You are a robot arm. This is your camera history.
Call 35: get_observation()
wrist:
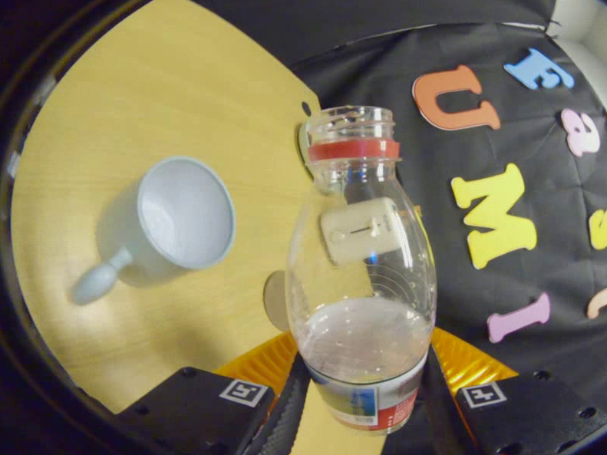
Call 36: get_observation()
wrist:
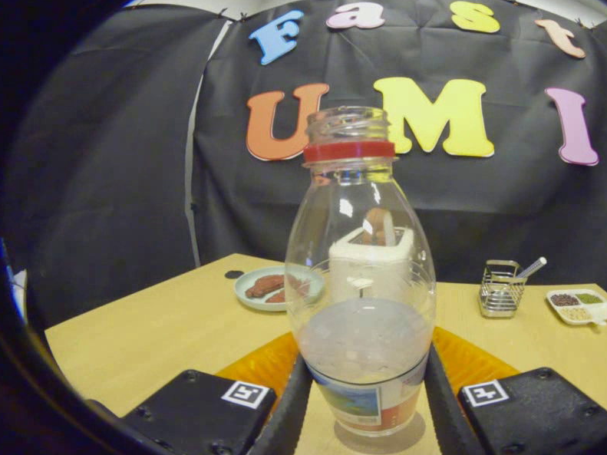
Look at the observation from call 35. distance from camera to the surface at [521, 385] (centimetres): 4
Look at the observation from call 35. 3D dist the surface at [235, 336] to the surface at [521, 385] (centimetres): 31
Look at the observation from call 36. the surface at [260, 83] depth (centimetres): 85
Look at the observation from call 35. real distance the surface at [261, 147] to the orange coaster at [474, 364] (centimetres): 52
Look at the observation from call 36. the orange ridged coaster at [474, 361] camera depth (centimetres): 8
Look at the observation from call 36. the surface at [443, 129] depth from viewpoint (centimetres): 55
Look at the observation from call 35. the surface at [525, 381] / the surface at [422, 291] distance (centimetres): 6
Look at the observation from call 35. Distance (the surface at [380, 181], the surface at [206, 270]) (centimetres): 28
